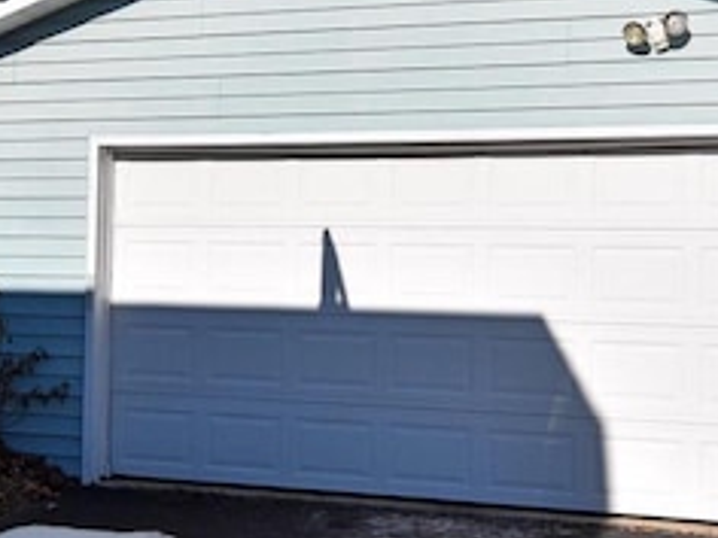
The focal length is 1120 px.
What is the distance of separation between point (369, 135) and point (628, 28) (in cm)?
161

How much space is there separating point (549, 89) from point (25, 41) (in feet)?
11.3

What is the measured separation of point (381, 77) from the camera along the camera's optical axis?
263 inches

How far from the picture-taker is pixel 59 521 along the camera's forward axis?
629 centimetres

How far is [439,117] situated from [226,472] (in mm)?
2579

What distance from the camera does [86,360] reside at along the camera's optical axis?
7117mm

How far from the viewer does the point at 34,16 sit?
7.21 metres

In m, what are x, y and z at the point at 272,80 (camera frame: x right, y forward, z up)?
(-0.54, 6.87, 1.17)

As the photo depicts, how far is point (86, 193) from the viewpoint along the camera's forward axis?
715 cm

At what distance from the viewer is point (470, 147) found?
21.6 ft

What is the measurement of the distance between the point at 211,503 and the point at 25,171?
247 cm

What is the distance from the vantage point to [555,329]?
6.43 metres

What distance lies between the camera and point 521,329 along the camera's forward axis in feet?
21.3

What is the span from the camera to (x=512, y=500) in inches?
257

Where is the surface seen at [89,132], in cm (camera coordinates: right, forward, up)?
(-174, 715, 89)

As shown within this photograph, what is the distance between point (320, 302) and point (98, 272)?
4.82 feet

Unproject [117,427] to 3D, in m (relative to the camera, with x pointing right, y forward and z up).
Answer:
(-1.56, 7.24, -1.01)

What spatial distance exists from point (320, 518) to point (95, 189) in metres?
2.52
